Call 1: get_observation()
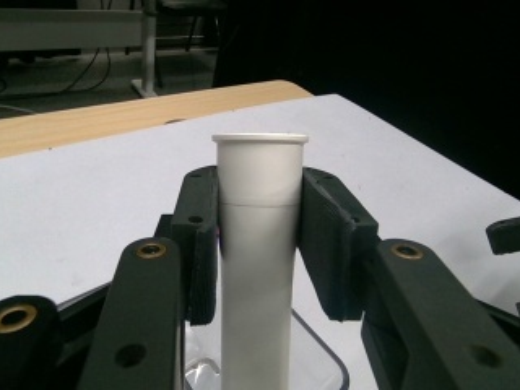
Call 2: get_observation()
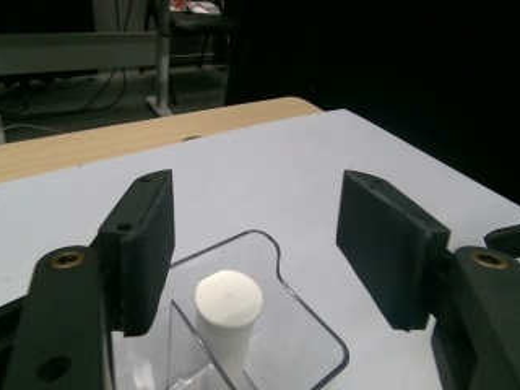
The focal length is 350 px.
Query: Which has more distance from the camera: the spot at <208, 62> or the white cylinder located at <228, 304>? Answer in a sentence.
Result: The spot at <208, 62> is further.
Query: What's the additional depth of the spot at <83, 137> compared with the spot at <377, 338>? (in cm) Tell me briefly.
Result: 16 cm, approximately.
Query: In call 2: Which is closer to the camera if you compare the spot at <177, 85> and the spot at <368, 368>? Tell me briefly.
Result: The spot at <368, 368>, it seems.
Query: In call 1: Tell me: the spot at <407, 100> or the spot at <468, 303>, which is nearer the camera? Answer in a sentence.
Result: The closer one is the spot at <468, 303>.
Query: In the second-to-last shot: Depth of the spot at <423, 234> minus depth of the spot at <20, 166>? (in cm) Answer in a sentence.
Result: The spot at <423, 234> sits 5 cm further back.
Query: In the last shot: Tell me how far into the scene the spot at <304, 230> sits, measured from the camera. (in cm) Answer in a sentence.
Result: I'd estimate 32 cm.
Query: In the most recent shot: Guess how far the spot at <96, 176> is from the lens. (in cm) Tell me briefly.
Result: Somewhere near 32 cm.
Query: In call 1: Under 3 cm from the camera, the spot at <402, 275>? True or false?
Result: False
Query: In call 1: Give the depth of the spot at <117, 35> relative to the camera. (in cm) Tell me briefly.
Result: Estimated at 151 cm.
